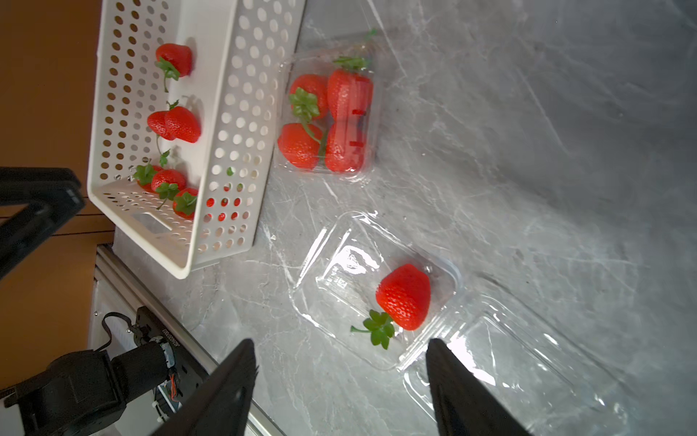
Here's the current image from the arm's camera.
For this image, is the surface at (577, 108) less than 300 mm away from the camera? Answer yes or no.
Yes.
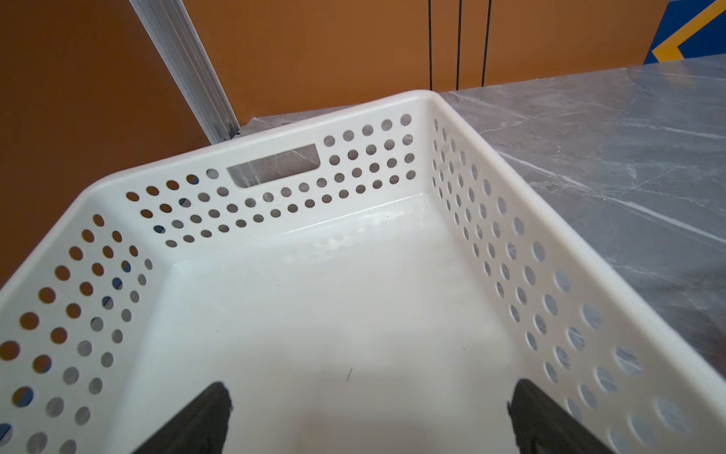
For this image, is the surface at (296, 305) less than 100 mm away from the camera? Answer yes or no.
No.
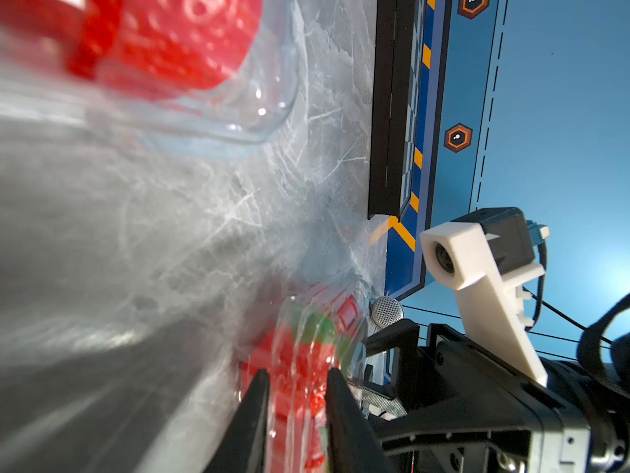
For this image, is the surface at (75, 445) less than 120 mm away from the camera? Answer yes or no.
Yes.
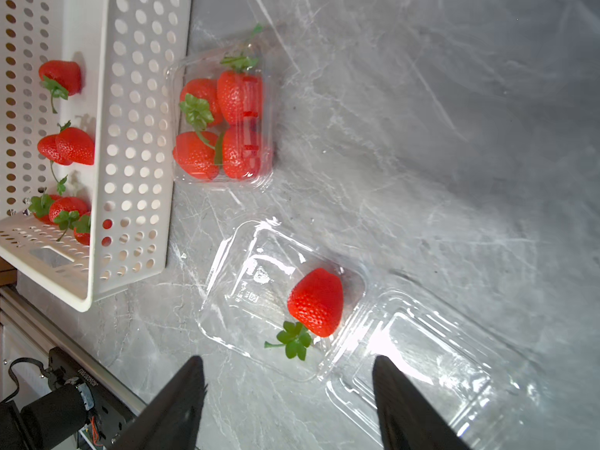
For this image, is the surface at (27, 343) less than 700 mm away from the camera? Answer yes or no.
Yes.
